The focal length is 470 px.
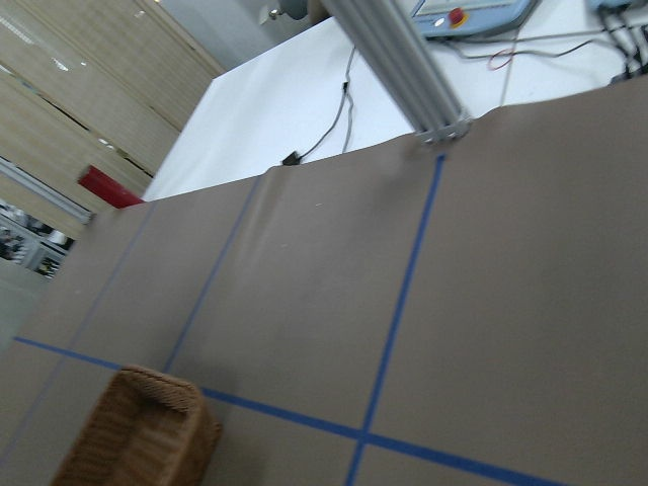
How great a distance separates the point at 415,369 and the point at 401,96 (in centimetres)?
32.7

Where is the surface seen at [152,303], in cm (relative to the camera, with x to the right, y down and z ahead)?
(-32.8, 11.8, 89.2)

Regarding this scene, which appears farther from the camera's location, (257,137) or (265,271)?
(257,137)

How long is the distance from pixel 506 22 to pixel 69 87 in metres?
1.607

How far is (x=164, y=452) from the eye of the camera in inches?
24.42

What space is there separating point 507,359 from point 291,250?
0.371 m

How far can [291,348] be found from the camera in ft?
1.951

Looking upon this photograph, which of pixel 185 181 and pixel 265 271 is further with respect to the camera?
pixel 185 181

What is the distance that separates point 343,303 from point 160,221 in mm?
660

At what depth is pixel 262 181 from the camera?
877 millimetres

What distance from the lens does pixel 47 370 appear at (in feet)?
3.372

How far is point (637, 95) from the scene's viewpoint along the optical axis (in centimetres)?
47.7

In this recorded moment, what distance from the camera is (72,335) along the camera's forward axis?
41.09 inches

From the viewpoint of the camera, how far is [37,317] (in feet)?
4.108

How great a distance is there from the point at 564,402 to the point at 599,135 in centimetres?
27.7

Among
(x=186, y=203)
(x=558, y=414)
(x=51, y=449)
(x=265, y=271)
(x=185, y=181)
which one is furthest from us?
(x=185, y=181)

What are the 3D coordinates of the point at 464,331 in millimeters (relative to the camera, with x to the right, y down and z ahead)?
(138, 89, 459)

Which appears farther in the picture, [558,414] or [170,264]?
[170,264]

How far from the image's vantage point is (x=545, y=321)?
1.363 ft

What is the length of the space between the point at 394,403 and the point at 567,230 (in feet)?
0.781

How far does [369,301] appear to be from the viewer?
556 millimetres

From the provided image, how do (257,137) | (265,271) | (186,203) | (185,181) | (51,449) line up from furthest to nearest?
(185,181)
(257,137)
(186,203)
(51,449)
(265,271)

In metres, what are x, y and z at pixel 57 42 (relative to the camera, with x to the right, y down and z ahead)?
(-0.991, -0.741, 1.726)
